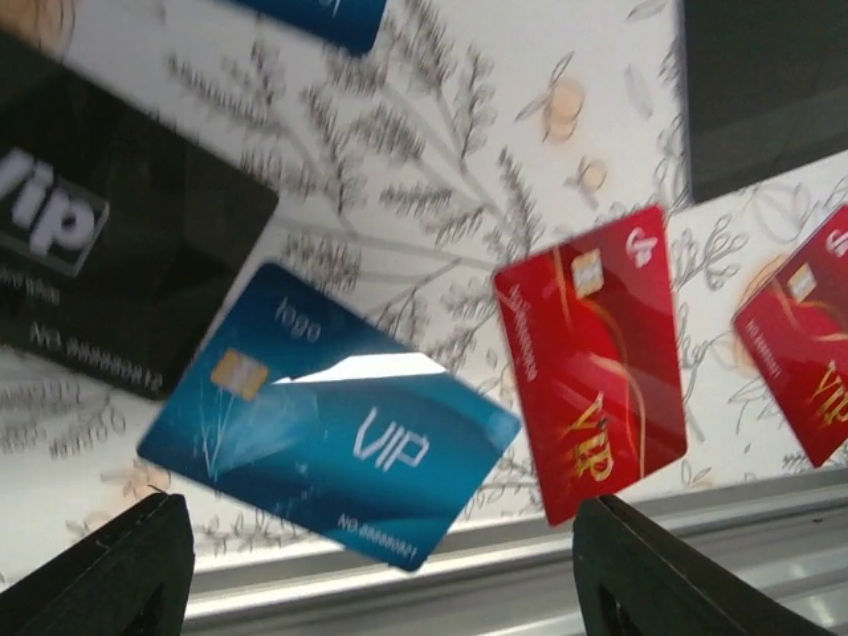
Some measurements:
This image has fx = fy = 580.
If the photo were cut along a vertical line running between the red plastic credit card at (x=594, y=362) and the plain black card at (x=796, y=86), which piece would hold the red plastic credit card at (x=594, y=362), the left or right one?
Answer: left
Pulling a string tight with the red plastic credit card at (x=594, y=362) as the anchor and the plain black card at (x=796, y=86) as the far end, which way does it stretch in the image, left or right?
Answer: right
Cropping in from just one edge, from which edge, top or bottom, would the red plastic credit card at (x=594, y=362) survive longer than the plain black card at (x=796, y=86)?
Answer: top
